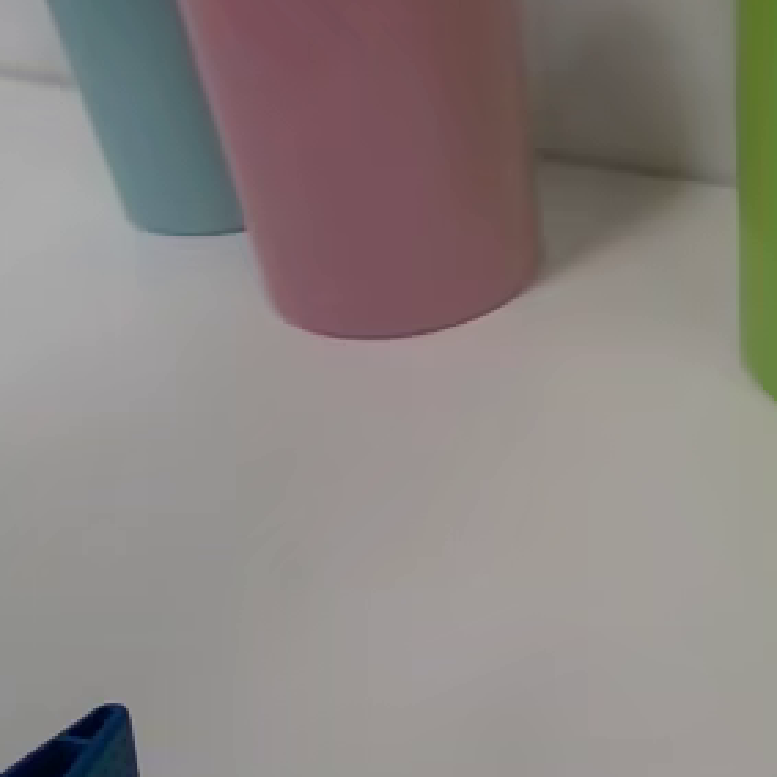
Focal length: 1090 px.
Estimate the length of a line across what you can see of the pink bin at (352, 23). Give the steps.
True span: about 14.0 cm
Edge pixels: (204, 77), (520, 45)
Apparent span = sqrt((520 - 204)^2 + (77 - 45)^2) = 318 px
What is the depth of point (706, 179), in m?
0.629
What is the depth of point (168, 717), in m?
0.350
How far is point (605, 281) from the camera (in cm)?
54.8
